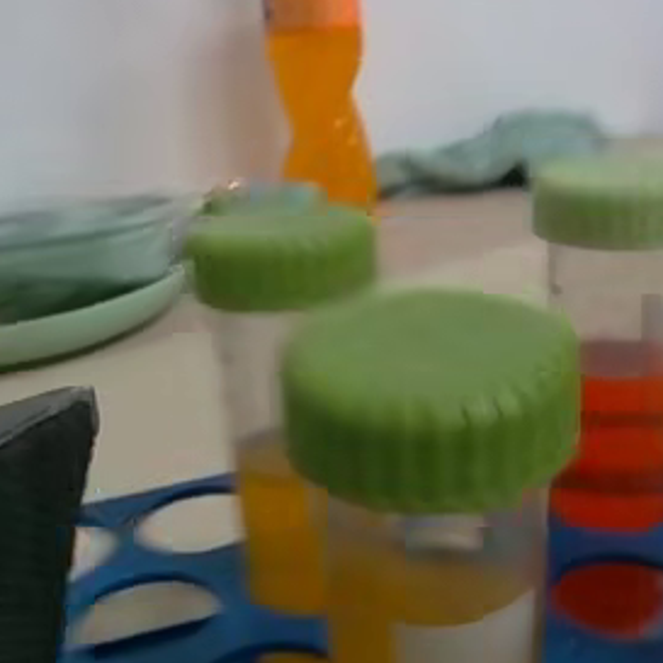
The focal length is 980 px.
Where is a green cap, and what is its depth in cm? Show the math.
Position in the image: (433, 404)
Edges: (285, 408), (579, 395)
Size in the image = √((579 - 285)² + (408 - 395)²) = 294 px
Real size ≈ 3.2 cm
Depth = focal length × real size / size in the image = 980 × 3.2 / 294 = 10.7 cm
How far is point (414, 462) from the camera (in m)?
0.099
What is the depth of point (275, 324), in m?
0.157
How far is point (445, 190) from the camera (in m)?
0.718
